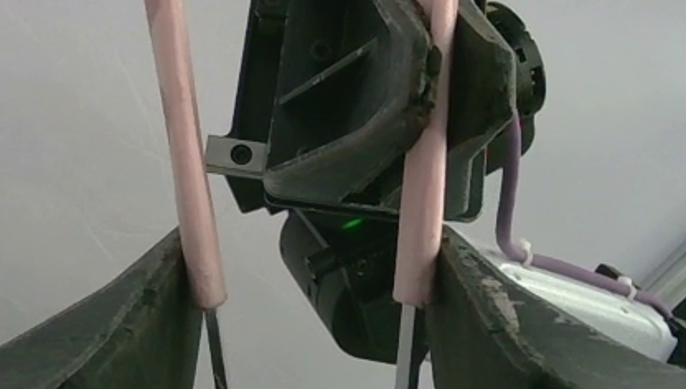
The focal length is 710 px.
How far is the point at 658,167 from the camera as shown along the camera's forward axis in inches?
29.73

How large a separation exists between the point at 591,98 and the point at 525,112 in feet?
1.484

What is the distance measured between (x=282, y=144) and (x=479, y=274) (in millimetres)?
82

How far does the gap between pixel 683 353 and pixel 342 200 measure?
325 mm

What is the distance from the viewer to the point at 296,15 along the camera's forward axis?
19.1cm

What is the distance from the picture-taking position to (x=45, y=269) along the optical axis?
0.669 m

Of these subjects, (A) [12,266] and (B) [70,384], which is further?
(A) [12,266]

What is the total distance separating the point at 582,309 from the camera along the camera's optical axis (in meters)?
0.393

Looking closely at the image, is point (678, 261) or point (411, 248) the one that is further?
point (678, 261)

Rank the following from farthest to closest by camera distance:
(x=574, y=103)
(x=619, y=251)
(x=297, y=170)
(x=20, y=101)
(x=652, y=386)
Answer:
(x=619, y=251) > (x=574, y=103) > (x=20, y=101) > (x=297, y=170) > (x=652, y=386)

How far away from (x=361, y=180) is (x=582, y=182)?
0.630 m

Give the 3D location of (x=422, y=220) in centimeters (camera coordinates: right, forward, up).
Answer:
(1.4, 13.0, -0.4)

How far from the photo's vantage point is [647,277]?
787 millimetres

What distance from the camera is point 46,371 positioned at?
0.254 ft

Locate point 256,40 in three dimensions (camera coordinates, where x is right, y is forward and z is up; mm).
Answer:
(-26, 209, 46)

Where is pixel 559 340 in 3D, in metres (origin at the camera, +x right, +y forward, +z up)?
(0.027, 0.090, -0.018)

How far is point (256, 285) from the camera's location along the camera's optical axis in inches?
28.19

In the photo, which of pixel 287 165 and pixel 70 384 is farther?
pixel 287 165

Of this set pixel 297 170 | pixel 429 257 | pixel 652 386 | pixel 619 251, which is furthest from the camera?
pixel 619 251

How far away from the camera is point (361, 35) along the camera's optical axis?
0.178m

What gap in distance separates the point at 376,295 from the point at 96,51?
0.444m

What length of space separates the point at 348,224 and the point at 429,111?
18.5 cm

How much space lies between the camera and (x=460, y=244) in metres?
0.133
